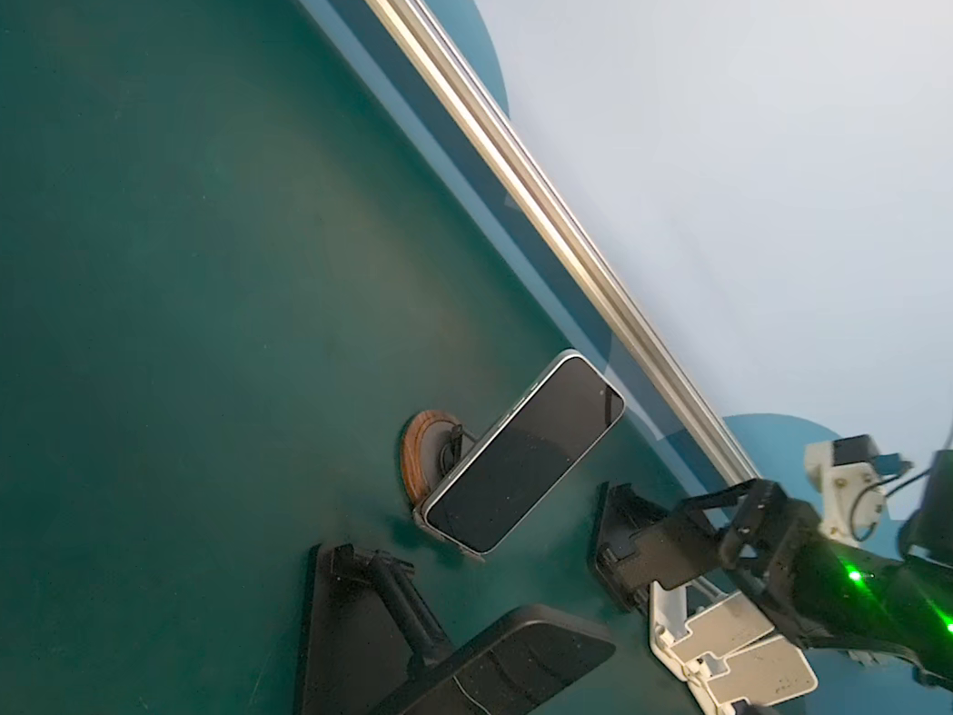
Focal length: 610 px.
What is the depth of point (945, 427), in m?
0.642
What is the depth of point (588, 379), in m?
0.385
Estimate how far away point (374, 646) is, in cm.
34.6
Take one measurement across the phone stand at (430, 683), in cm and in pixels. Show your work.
Real size ≈ 12.7 cm
Edges: (300, 669), (552, 697)
Size in the image = √((552 - 300)² + (697 - 669)²) = 254 px
